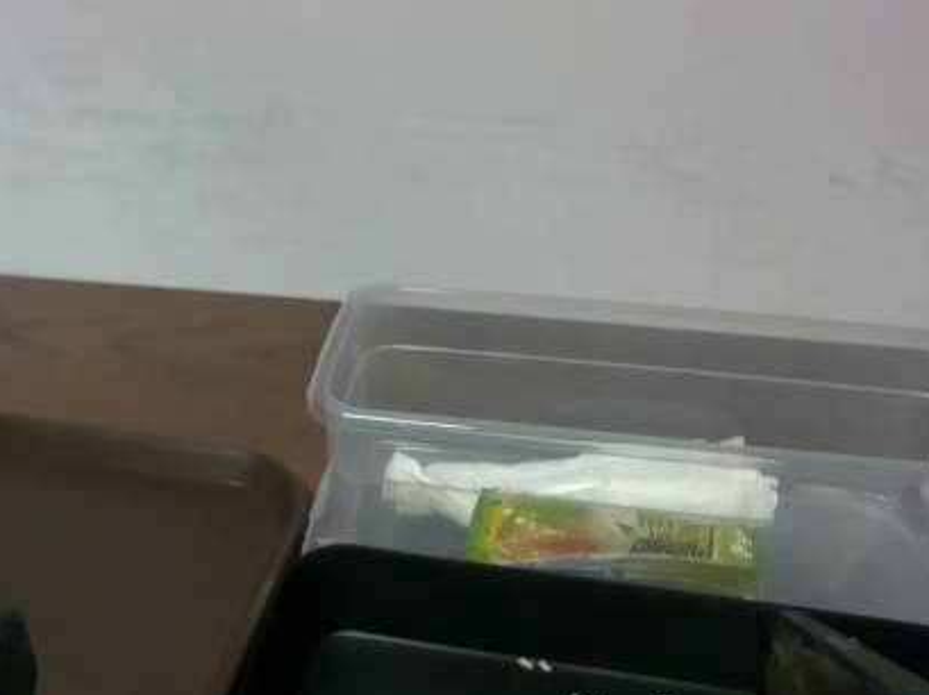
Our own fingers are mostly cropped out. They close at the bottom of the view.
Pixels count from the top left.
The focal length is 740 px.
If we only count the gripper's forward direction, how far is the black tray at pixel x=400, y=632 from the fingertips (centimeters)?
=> 17.2 cm
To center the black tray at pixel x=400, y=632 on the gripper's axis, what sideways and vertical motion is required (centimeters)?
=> right: 0.5 cm, down: 14.6 cm
